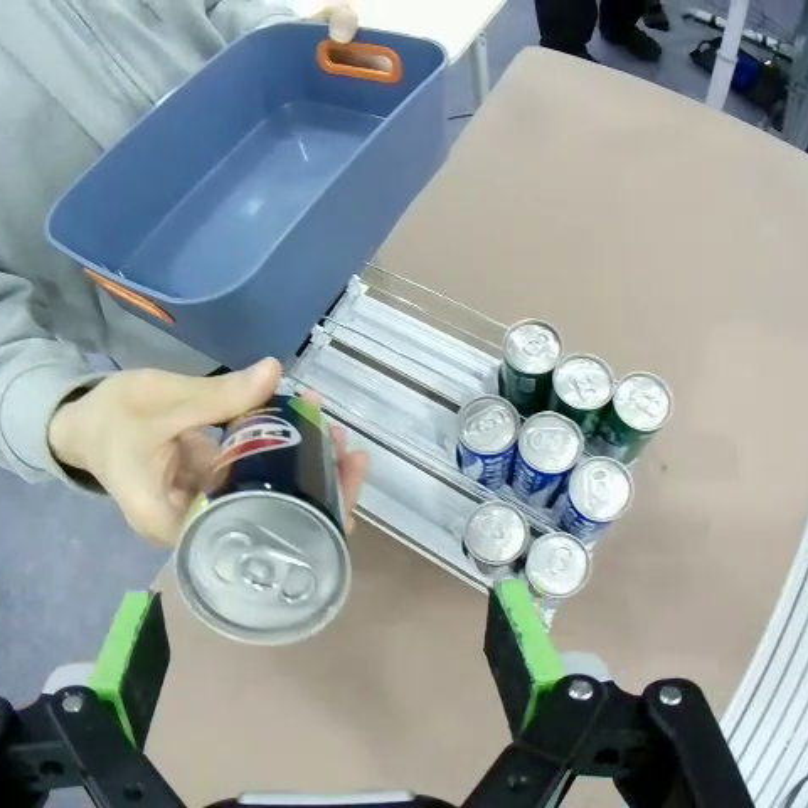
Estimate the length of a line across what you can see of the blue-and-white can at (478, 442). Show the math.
Real size: about 4.8 cm
Edges: (457, 441), (515, 444)
Size in pixels = sqrt((515 - 457)^2 + (444 - 441)^2) = 58 px
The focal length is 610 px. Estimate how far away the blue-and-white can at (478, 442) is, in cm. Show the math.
Depth = focal length * real size / size in pixels = 610 * 4.8 / 58 = 50.5 cm
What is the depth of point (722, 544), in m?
0.519
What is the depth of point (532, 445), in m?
0.465
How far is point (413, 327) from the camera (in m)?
0.678
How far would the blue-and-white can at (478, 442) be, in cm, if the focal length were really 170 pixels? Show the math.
Depth = focal length * real size / size in pixels = 170 * 4.8 / 58 = 14.1 cm
